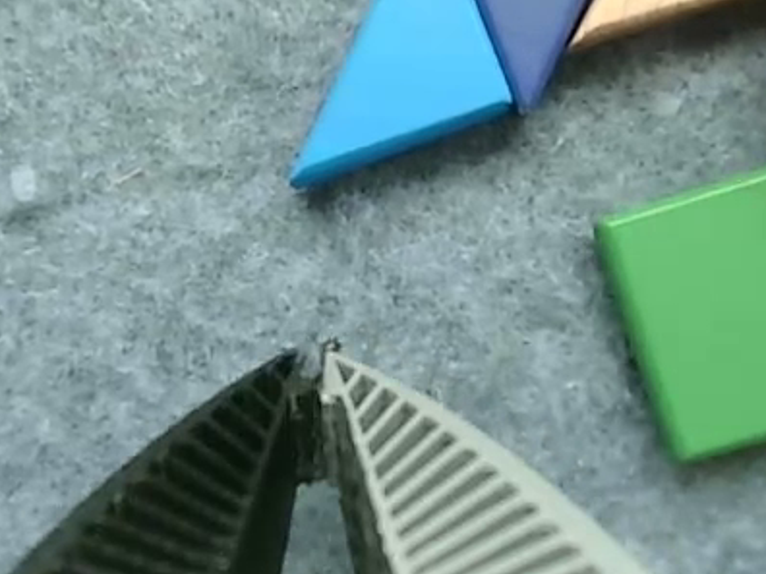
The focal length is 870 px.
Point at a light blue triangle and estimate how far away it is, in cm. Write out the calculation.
Location: (416, 68)
Edges: (356, 37), (506, 108)
Apparent span = √((506 - 356)² + (108 - 37)²) = 166 px
True span ≈ 2.4 cm
Depth = focal length × true span / apparent span = 870 × 2.4 / 166 = 12.6 cm
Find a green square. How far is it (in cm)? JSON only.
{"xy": [757, 304], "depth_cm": 11.8}
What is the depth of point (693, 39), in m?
0.131
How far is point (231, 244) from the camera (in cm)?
13.6
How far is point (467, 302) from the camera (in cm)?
13.2
